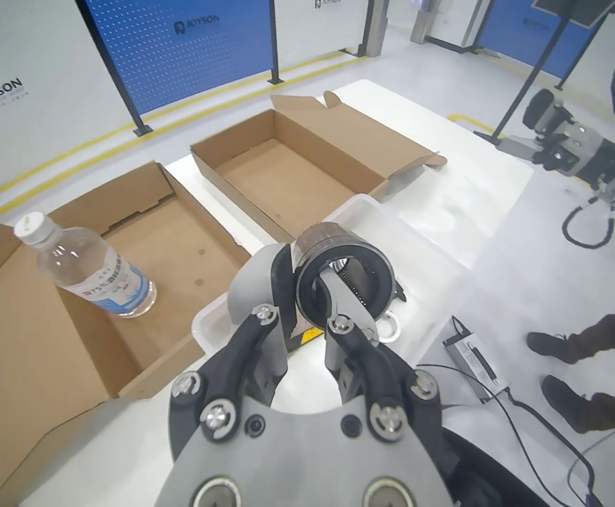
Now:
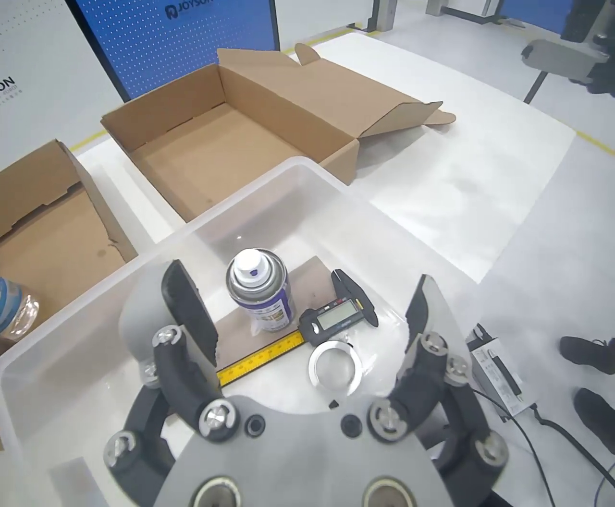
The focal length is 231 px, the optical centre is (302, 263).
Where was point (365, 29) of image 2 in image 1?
[355, 53]
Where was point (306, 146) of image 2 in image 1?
[344, 178]
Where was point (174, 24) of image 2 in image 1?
[181, 39]
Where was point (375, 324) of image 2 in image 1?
[404, 300]
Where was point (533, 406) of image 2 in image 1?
[507, 389]
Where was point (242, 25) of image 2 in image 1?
[245, 44]
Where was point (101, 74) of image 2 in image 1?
[108, 81]
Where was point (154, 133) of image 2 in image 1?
[223, 159]
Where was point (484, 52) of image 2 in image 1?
[462, 81]
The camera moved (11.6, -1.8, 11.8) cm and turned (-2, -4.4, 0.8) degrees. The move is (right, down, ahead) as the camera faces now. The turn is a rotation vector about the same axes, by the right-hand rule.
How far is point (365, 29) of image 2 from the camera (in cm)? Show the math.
In image 1: (355, 53)
Lens distortion: too large to triangulate
Depth: about 256.9 cm
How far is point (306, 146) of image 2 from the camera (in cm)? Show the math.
In image 1: (344, 178)
Lens distortion: small
Without the rotation = (344, 178) rotated by (2, 4.4, -0.8) degrees = (362, 166)
Parallax in x = 362 - 306 = 56 px
Pixels from centre = 362 - 302 = 60 px
Depth = (focal length * move right - pixels from centre * move ahead) / parallax = (231 * 11.6 - 60 * 11.8) / 56 = (2679.6 - 708) / 56 = 1971.6 / 56 = 35.2 cm
